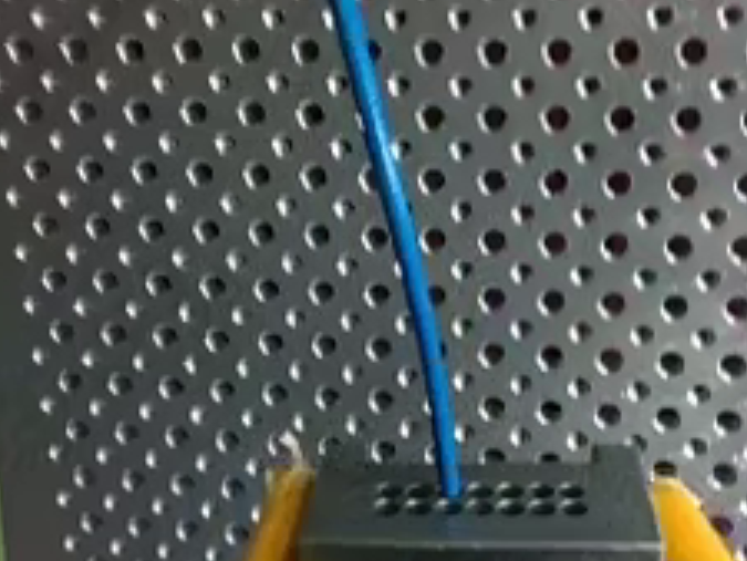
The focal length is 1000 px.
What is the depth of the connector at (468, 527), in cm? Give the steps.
Physical span ≈ 3.9 cm
Endpoints: (303, 527), (659, 527)
Span in pixels = 659 − 303 = 356 px
Depth = focal length × physical span / span in pixels = 1000 × 3.9 / 356 = 11.0 cm
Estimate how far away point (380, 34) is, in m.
0.313
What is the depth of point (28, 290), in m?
0.366
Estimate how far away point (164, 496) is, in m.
0.388
